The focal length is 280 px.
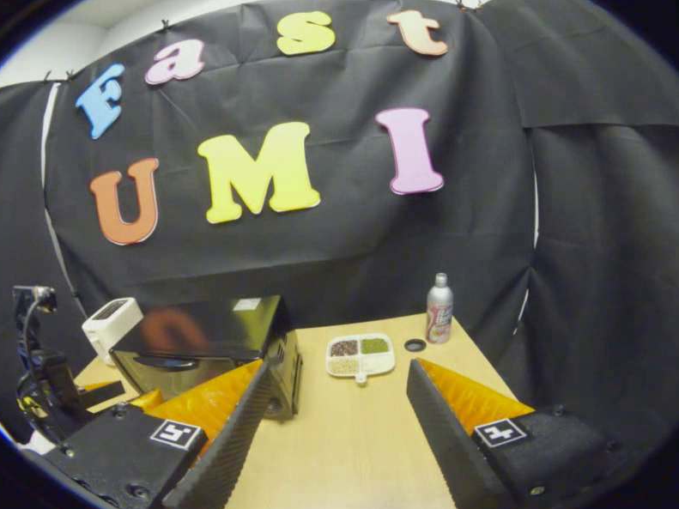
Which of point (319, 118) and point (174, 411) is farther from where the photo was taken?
point (319, 118)

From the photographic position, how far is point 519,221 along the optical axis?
0.764 meters

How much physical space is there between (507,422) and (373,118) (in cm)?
83.0

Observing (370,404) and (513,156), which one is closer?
(370,404)

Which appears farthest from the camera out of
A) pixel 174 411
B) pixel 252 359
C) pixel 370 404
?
pixel 370 404

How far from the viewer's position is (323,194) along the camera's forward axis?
0.760 metres

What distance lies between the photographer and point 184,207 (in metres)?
0.733

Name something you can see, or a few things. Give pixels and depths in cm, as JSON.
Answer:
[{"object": "table", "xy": [341, 459], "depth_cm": 33.4}]

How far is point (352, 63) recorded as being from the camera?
0.662m

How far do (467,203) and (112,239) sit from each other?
1143 mm

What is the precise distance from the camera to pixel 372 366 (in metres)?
0.562

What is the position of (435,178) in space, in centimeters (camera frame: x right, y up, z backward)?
(27.7, 25.0, -73.8)

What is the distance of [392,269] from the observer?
2.641 feet

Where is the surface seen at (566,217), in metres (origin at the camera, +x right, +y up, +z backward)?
(0.672, 0.127, -0.602)

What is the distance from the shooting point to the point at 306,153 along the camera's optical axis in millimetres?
735

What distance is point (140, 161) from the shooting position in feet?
2.147

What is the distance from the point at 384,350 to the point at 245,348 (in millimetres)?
349

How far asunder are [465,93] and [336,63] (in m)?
0.420
